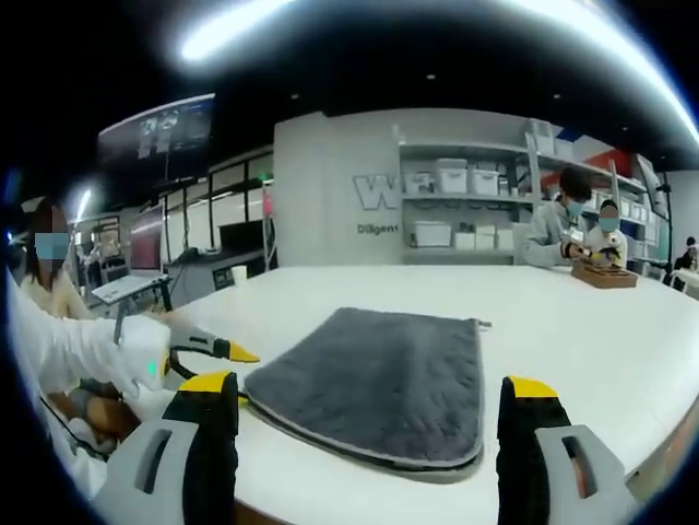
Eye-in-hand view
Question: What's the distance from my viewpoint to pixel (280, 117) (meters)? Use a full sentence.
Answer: The distance between the lens and pixel (280, 117) is 2.583 m.

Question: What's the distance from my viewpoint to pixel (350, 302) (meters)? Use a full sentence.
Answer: The distance between the lens and pixel (350, 302) is 0.694 m.

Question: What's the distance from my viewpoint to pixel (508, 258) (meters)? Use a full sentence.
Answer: The distance between the lens and pixel (508, 258) is 2.447 m.

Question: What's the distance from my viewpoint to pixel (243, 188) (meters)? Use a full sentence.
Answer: The distance between the lens and pixel (243, 188) is 3.494 m.

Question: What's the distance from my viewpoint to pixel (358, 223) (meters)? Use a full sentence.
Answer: The distance between the lens and pixel (358, 223) is 2.894 m.

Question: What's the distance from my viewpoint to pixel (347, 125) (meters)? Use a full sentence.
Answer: The distance between the lens and pixel (347, 125) is 2.616 m.

